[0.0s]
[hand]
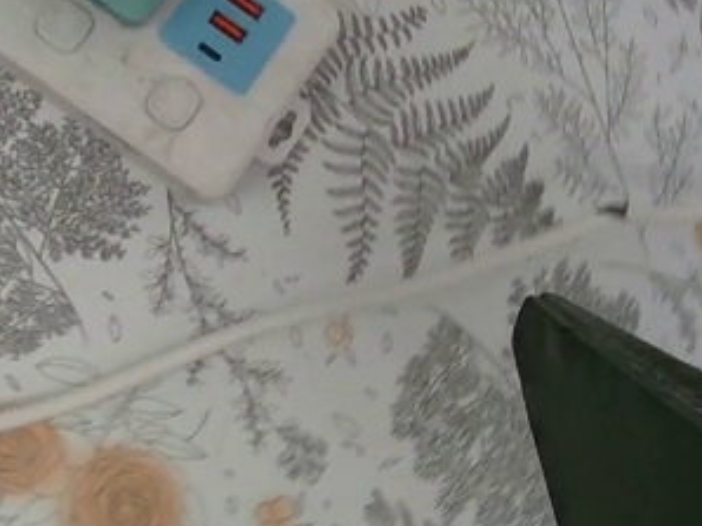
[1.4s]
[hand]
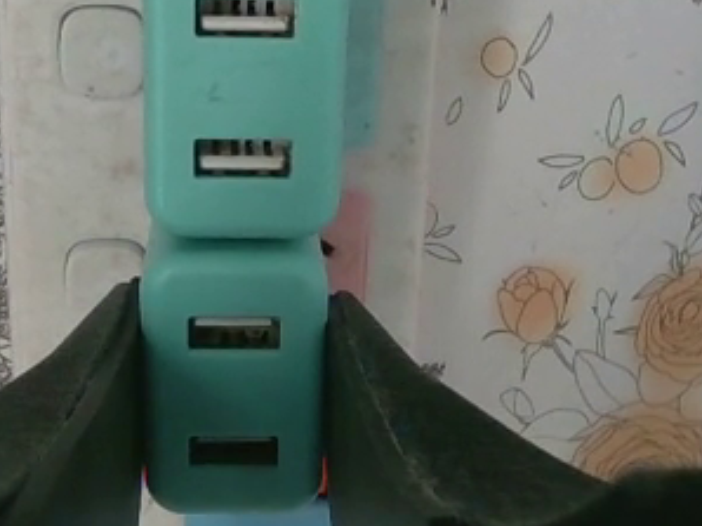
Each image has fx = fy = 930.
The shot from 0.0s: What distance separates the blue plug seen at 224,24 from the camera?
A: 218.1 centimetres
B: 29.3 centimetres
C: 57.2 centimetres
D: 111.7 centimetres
B

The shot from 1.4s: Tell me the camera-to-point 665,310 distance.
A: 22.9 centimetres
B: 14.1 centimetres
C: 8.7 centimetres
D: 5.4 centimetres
A

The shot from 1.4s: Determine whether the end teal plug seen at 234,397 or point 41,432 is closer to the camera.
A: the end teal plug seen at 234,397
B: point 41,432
B

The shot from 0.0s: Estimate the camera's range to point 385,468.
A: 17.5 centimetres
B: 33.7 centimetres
B

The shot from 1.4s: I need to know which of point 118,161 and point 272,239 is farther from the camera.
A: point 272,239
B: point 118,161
B

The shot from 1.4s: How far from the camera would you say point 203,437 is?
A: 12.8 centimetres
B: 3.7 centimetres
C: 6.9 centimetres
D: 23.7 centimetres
A

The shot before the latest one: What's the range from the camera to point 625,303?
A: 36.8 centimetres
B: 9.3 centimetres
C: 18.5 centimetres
A

